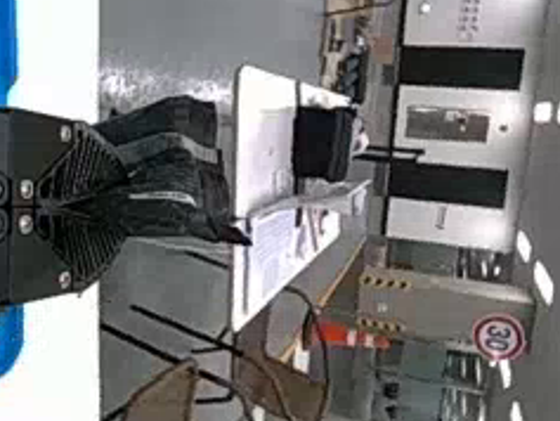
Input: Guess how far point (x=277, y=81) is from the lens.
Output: 1.30 metres
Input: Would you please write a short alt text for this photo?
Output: A sideways view from a gripper in an indoor workspace, with a table, chairs and cabinets in view.
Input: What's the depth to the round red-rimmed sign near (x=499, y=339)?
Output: 4.84 metres
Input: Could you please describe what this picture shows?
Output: The picture, turned on its side, shows black gripper fingers in front of a table with papers on it, with chairs, an orange cone, a round sign and tall black and white panels around the room.
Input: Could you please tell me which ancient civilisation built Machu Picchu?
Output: The Inca civilisation
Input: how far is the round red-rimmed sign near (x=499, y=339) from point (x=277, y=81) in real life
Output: 4.40 metres
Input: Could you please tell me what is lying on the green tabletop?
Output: The tabletop is actually white, and it has papers and a black object on it.
